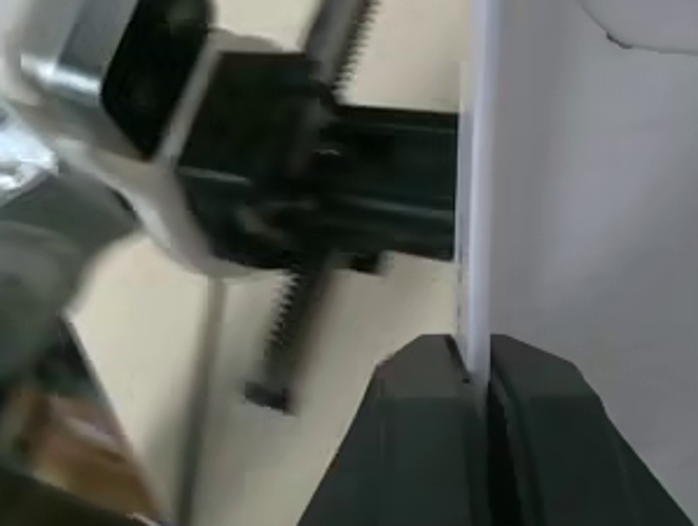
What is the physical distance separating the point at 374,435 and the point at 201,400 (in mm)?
352

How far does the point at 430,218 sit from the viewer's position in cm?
19.7

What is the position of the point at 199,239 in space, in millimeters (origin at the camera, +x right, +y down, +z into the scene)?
(-36, -6, 225)

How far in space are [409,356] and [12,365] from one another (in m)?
0.235

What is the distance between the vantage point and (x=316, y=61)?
21.2 centimetres

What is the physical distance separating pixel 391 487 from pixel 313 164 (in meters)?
0.148

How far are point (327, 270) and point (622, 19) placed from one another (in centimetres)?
12.2

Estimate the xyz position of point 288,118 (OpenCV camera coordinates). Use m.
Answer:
(-0.013, -0.032, 0.204)

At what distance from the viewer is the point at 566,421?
0.240 feet

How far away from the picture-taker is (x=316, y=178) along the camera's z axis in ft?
0.688

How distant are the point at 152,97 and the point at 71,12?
26 mm

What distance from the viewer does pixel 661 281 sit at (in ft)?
0.362

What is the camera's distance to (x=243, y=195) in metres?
0.203

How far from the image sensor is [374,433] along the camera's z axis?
75mm

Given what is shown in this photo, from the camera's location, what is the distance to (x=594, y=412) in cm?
7.5

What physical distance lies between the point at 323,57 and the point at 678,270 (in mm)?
126

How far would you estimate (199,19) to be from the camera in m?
0.202

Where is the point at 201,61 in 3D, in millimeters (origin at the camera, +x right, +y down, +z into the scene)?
(-33, -45, 207)
